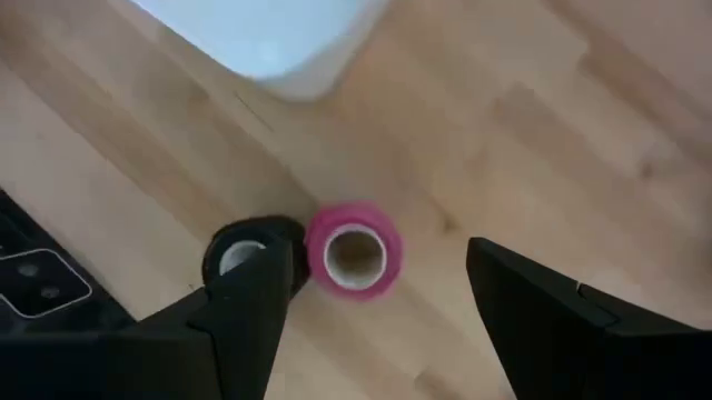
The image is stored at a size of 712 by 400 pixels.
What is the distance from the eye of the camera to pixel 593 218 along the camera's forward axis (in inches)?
8.47

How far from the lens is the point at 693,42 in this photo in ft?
0.680

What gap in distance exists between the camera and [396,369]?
0.227 meters

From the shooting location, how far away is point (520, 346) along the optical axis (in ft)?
0.261

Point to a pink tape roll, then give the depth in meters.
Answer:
(354, 250), 0.219 meters

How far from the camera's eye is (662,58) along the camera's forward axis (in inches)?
8.23

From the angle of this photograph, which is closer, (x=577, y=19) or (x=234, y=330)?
(x=234, y=330)

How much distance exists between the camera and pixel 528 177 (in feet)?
0.714

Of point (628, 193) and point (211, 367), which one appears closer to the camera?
point (211, 367)

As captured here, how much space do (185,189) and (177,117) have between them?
47mm

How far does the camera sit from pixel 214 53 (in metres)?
0.147

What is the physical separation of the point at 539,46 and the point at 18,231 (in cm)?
35.4

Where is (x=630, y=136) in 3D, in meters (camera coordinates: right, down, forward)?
(0.164, -0.037, 0.212)

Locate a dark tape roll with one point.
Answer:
(245,253)

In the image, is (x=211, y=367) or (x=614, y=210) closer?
(x=211, y=367)

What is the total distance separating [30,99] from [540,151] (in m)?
0.335

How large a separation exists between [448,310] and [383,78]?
5.90 inches

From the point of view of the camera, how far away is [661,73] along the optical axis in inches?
8.24

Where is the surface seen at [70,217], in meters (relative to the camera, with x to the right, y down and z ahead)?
(-0.192, 0.013, 0.242)
